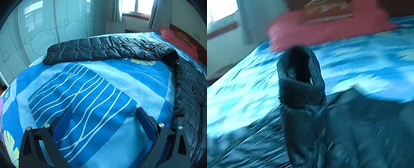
depth from camera for pixel (337, 141)
Report lengths in meters.
Answer:
Roughly 0.255 metres
Camera distance of pixel (413, 10) in meters?
Answer:
Roughly 1.276 metres
how far between pixel (337, 141) and pixel (410, 27)
Report lengths in meters.
Answer:
Roughly 1.029 metres
Distance of pixel (384, 31) from the lens in meters?
Answer:
Roughly 1.007 metres
What distance is there between pixel (384, 31) and pixel (382, 8) in meters?
Answer:
Roughly 0.439 metres
Estimate how far pixel (280, 157) lies from pixel (413, 10) in the physical scene. Report lengths in meters.
Answer:
Roughly 1.482 metres
